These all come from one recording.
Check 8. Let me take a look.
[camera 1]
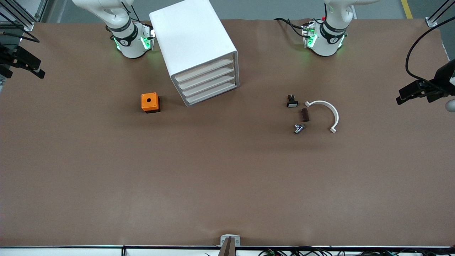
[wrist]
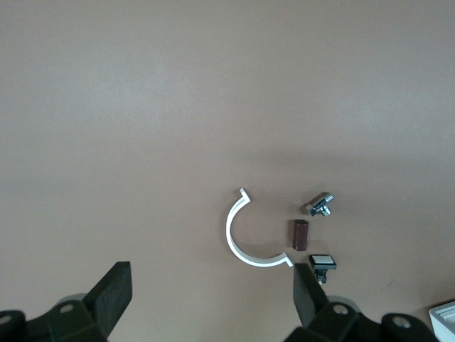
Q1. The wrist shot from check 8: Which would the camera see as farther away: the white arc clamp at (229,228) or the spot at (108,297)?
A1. white arc clamp at (229,228)

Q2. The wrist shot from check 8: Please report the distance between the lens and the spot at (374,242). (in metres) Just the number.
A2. 0.609

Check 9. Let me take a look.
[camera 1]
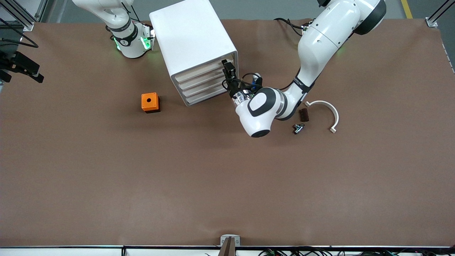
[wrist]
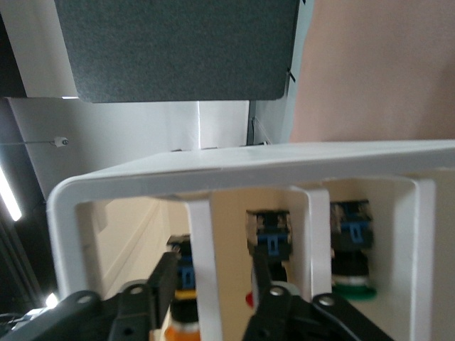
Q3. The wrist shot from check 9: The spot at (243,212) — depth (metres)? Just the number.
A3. 0.238

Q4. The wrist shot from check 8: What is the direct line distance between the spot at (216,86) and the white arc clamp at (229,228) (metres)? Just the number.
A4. 0.296

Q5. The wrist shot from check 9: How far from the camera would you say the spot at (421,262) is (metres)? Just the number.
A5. 0.176

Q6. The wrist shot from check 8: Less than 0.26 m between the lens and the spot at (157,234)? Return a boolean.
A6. false

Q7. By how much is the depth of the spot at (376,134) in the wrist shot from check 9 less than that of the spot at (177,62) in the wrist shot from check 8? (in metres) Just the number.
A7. 0.187

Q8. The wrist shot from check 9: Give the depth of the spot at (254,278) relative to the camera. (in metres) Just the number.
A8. 0.143

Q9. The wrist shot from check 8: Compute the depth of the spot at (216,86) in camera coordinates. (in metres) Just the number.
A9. 0.541

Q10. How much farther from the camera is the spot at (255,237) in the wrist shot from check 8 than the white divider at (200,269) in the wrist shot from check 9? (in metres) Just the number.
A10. 0.453

